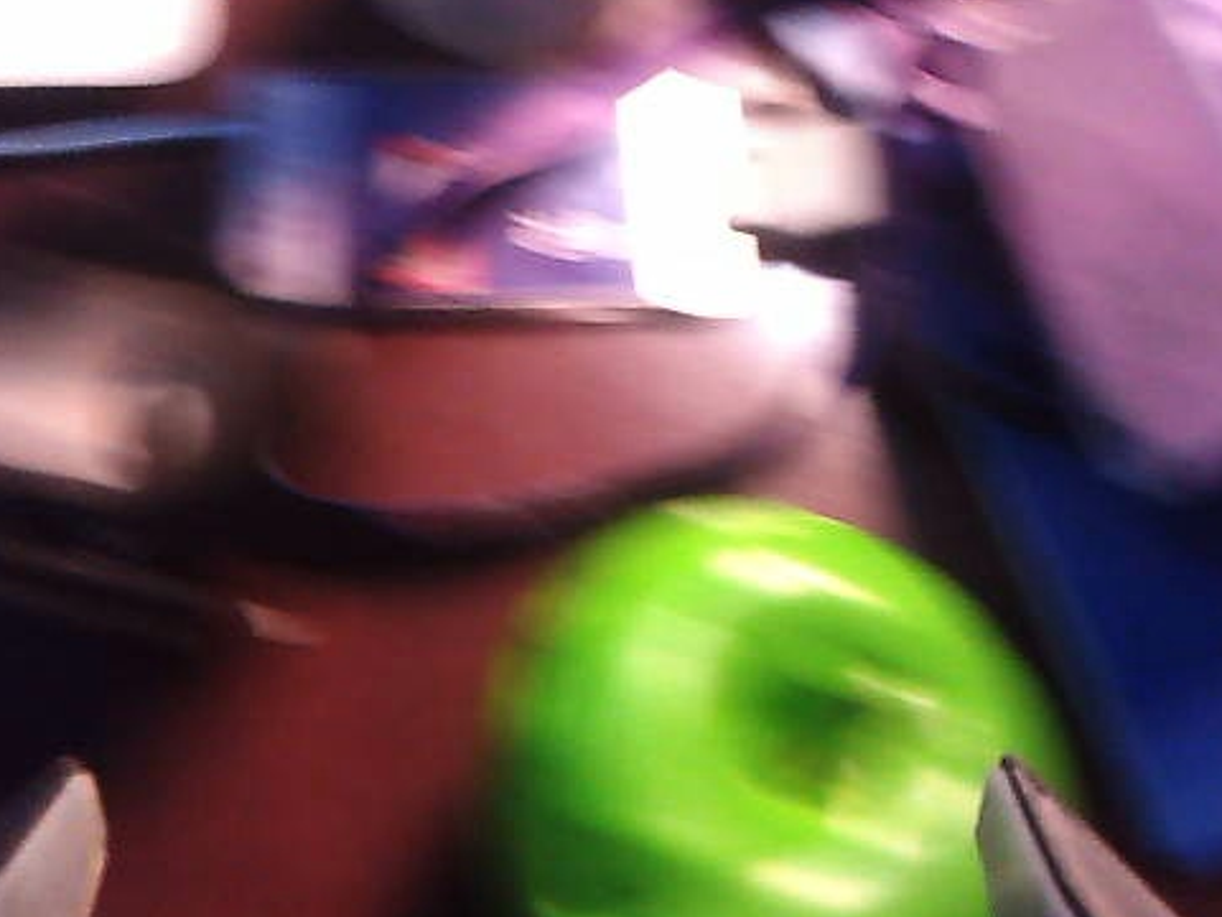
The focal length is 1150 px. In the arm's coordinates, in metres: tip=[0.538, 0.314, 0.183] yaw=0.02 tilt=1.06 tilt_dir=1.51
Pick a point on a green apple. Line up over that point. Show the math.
Green apple: at (757, 714)
Spot straight below the gripper: (513, 844)
Error right in the image ≈ 0.031 m
Error up in the image ≈ 0.016 m
Image right, in the arm's axes = (cos(yaw), sin(yaw)) = (cos(0.02), sin(0.02)) = (1.000, 0.020)
Image up, in the arm's axes = (-sin(yaw), cos(yaw)) = (-0.020, 1.000)
Move = error right × image right + error up × image up = 0.031 × (1.000, 0.020) + 0.016 × (-0.020, 1.000) = (0.031, 0.017) m
Goal = tip + move = (0.538, 0.314) + (0.031, 0.017) = (0.569, 0.331) m
Length of the move = √(0.031² + 0.017²) = 0.035 m
Lined up before moving (within 0.02 m)? 0.035 ≥ 0.02, so no
